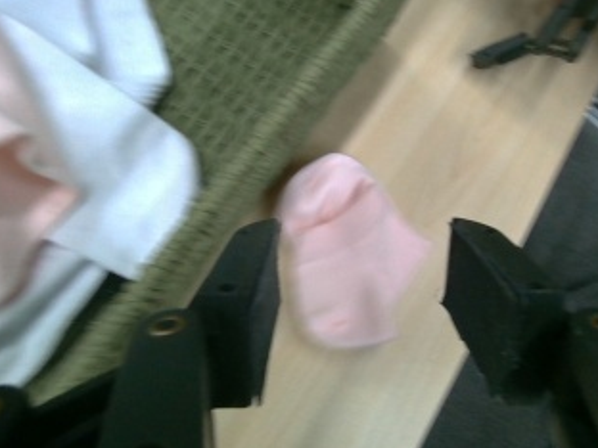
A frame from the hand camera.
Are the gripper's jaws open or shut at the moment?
The gripper is open.
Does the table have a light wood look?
Yes, it does.
Is it the case that point 267,284 lies farther from the camera than the spot near 349,249? (yes/no)
no
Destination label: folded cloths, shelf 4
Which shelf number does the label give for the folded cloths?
The label says shelf 4.
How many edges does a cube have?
Twelve edges
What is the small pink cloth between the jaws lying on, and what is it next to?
It is lying on the wooden surface next to the green woven basket.
500mm — is point 223,150 closer than that to the camera? (yes/no)
yes
Does the camera see point 562,169 at a greater distance than point 238,251? (yes/no)
yes
